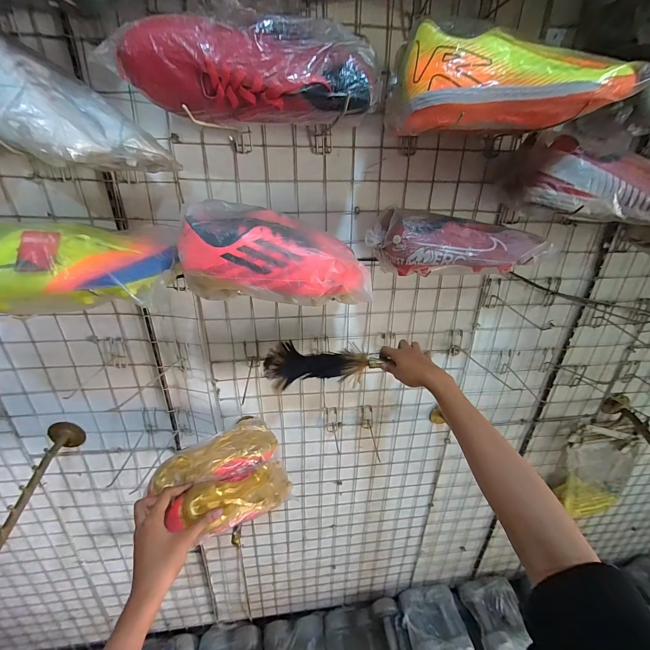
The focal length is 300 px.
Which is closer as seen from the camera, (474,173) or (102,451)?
(474,173)

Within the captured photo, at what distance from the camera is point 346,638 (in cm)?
107.7

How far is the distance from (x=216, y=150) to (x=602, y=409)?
118.3 cm

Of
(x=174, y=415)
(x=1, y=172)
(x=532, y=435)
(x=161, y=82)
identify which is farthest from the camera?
(x=532, y=435)

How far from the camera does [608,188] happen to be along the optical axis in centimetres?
40.8

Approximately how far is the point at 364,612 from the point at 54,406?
124.5 centimetres

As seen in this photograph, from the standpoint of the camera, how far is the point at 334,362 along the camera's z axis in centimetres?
58.6

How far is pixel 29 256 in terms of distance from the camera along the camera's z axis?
352 millimetres

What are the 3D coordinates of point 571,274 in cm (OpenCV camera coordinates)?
(54.2, -11.1, 66.1)

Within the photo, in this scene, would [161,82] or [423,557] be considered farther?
[423,557]

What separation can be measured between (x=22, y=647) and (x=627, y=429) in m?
2.044

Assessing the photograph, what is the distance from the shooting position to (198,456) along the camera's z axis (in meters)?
0.542

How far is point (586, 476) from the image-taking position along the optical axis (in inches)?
36.14

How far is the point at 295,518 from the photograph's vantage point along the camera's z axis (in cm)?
90.9

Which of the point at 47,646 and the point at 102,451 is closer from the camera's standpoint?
the point at 102,451

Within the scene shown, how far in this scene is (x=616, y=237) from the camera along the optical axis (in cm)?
62.5

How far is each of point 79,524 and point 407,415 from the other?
0.933 metres

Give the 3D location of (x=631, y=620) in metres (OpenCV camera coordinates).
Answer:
(0.244, 0.236, 0.239)

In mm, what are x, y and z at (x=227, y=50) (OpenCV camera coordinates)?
(-100, -282, 309)

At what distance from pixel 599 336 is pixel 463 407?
0.596 m

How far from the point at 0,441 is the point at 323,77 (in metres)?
0.970

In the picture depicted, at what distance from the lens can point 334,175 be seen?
53.0 centimetres

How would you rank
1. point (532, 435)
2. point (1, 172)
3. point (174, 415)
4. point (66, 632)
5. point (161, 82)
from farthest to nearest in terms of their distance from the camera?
point (66, 632)
point (532, 435)
point (174, 415)
point (1, 172)
point (161, 82)
